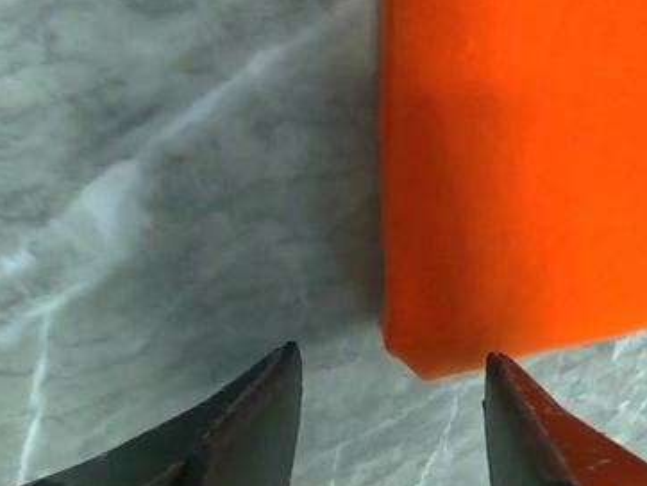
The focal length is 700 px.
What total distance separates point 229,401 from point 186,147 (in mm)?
46

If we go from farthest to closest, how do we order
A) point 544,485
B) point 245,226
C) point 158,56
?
point 245,226 → point 158,56 → point 544,485

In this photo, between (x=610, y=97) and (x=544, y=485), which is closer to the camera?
(x=544, y=485)

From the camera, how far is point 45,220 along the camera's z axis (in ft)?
0.419

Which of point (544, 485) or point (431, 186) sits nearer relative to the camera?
point (544, 485)

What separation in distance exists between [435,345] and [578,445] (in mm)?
73

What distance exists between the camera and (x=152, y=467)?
0.283 ft

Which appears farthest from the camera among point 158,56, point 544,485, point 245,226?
point 245,226

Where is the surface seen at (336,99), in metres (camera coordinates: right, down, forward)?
(0.003, -0.027, 0.134)

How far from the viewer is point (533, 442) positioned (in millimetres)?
90

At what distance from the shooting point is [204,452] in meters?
0.090

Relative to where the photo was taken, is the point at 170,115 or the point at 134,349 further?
the point at 134,349

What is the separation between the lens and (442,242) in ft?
0.492

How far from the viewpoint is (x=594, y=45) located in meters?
0.136

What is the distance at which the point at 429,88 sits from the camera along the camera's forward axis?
13.3 centimetres

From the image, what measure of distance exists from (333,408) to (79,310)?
0.214ft

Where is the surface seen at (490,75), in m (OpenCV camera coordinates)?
(0.032, -0.032, 0.134)

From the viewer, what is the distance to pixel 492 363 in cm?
13.4

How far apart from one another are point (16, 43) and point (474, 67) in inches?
3.02

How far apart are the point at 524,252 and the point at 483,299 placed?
1.4cm

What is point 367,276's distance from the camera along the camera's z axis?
156 millimetres

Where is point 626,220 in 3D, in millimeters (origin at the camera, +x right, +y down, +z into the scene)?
(73, -6, 161)

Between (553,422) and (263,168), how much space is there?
71 millimetres
